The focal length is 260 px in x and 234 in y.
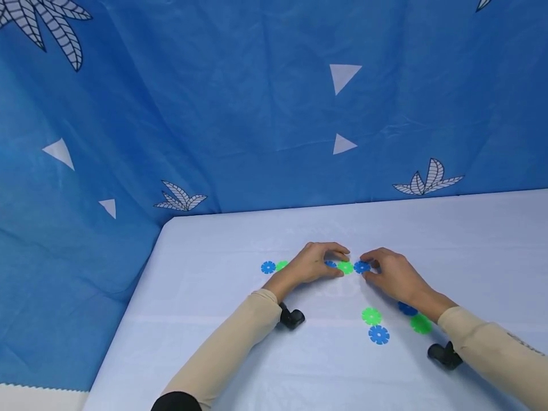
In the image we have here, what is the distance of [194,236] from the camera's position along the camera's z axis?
0.663 m

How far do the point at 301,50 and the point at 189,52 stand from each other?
165mm

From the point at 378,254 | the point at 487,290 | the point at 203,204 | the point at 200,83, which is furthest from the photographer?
the point at 203,204

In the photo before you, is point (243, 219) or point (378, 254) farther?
point (243, 219)

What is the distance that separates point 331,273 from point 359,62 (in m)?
0.408

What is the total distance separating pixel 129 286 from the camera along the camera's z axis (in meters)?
0.582

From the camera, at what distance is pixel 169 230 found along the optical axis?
70.0 centimetres

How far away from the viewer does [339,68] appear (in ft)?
1.366

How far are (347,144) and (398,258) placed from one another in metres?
0.260

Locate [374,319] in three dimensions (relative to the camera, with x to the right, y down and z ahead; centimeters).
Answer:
(18.0, 22.7, 46.9)

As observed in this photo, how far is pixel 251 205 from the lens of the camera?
2.288 ft

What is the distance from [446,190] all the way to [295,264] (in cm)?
43.3

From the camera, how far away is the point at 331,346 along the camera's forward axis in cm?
45.0

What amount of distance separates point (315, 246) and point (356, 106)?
11.65 inches

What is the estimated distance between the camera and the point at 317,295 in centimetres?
51.6

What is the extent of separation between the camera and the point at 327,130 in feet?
1.660

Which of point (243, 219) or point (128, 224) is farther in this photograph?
point (243, 219)

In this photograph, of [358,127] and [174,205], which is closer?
[358,127]

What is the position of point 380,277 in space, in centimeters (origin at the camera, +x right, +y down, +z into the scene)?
(18.7, 14.0, 46.2)

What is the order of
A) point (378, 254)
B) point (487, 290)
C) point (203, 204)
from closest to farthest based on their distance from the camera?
point (378, 254) → point (487, 290) → point (203, 204)

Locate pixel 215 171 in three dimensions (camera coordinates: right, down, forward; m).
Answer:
(-0.134, -0.084, 0.595)

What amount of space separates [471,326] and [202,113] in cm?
53.0

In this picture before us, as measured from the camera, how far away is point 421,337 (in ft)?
1.444
